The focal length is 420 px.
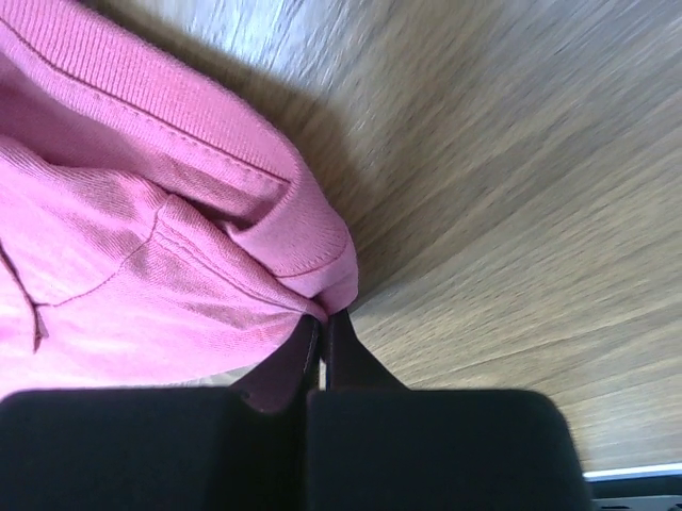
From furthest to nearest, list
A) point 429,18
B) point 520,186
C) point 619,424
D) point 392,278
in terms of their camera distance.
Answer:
point 619,424 > point 392,278 > point 520,186 > point 429,18

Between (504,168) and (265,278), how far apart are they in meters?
0.072

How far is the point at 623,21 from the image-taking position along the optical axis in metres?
0.070

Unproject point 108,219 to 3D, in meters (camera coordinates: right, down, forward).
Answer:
(-0.067, -0.011, 0.118)

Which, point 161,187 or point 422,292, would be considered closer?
point 161,187

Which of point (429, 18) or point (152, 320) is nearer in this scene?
point (429, 18)

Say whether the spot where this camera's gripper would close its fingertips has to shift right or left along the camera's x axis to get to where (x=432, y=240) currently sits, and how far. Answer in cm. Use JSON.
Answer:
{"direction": "right", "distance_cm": 3.0}

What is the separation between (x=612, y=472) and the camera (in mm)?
225

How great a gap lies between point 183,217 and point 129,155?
21mm

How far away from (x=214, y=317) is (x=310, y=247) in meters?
0.052

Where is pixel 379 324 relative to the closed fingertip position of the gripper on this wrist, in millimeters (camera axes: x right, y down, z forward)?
(19, 5, 4)

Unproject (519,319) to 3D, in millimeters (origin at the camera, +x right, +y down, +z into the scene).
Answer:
(58, 20, 136)

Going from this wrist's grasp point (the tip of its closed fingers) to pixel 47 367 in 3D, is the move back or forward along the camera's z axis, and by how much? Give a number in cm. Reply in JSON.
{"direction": "forward", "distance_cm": 5.9}

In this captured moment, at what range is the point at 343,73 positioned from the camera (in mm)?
85

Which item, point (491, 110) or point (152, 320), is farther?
point (152, 320)

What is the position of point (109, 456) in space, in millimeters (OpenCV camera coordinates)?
(-17, 15, 31)

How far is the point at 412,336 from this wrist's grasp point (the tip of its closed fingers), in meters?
0.034

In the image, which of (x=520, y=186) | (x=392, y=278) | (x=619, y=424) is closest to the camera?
(x=520, y=186)

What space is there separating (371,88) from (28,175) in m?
0.092

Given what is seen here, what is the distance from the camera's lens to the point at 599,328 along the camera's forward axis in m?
0.133

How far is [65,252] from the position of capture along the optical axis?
0.437ft

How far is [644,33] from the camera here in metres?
0.071

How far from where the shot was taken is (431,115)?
0.089m

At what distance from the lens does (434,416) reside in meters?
0.032

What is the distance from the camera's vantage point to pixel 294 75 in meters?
0.087

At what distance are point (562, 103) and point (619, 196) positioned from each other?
2.9cm

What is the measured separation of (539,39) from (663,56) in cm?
2.1
